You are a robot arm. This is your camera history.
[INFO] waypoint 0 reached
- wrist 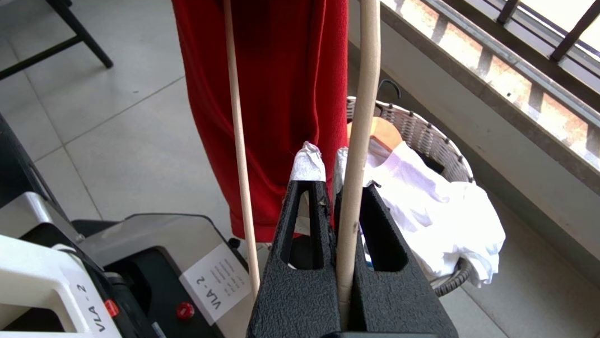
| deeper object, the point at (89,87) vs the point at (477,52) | point at (89,87) |
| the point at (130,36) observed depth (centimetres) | 127.8 |
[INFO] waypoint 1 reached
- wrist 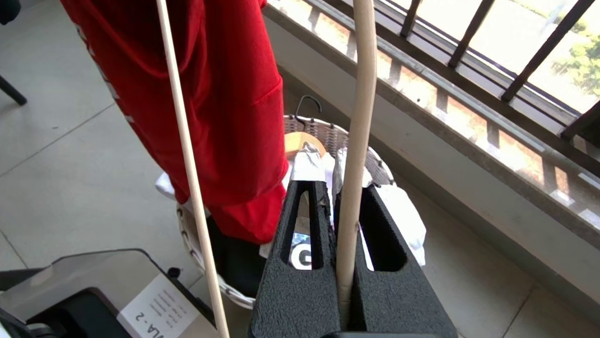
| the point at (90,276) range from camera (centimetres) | 63.7 |
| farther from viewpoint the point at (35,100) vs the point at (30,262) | point at (35,100) |
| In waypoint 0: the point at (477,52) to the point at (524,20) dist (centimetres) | 10.5 |
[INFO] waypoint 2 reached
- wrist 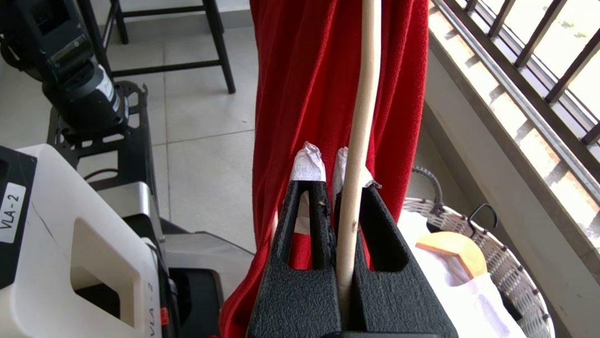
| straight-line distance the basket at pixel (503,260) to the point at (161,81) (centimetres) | 128.4 |
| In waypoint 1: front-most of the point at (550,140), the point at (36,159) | point at (550,140) |
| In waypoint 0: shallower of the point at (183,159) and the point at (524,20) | point at (524,20) |
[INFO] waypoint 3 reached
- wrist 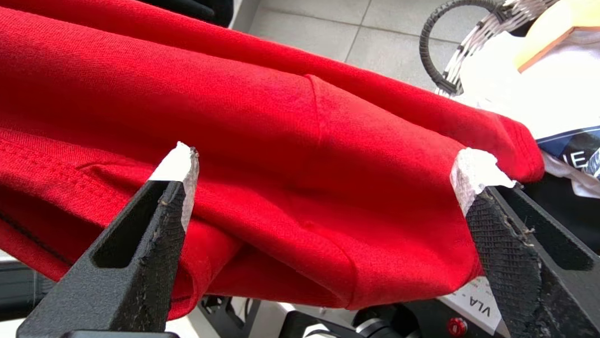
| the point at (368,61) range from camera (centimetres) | 109.3 |
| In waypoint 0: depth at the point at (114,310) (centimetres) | 42.0 |
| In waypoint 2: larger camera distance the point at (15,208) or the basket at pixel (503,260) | basket at pixel (503,260) |
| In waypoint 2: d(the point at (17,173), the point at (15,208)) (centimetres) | 2.6 |
